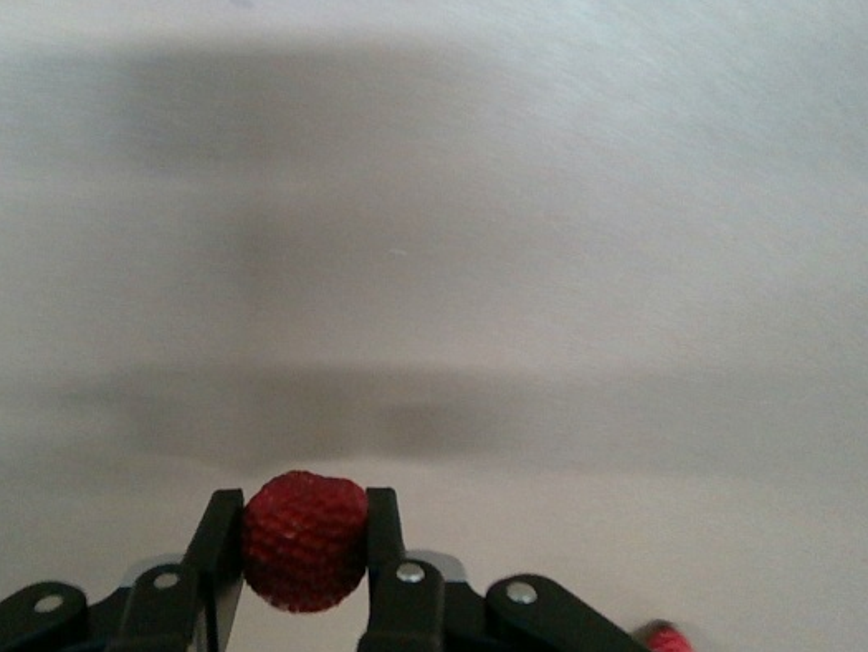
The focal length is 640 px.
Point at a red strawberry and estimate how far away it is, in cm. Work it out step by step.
Location: (306, 518)
Edge pixels: (305, 472), (305, 611)
Span in pixels = 611 - 472 = 139 px
Real span ~ 3.0 cm
Distance from the camera = focal length * real span / span in pixels = 640 * 3.0 / 139 = 13.8 cm
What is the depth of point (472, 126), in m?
0.167
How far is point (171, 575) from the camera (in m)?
0.117
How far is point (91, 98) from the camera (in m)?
0.173
